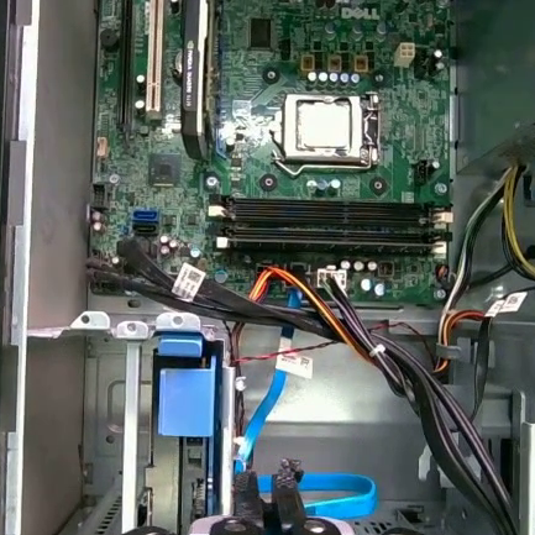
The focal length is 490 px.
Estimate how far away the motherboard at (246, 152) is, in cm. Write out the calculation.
Physical span ≈ 24.2 cm
Edge pixels: (94, 152), (449, 152)
Apparent span = 449 - 94 = 355 px
Depth = focal length × physical span / apparent span = 490 × 24.2 / 355 = 33.4 cm
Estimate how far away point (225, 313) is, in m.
0.27
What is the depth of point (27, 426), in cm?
24.1
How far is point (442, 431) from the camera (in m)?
0.23
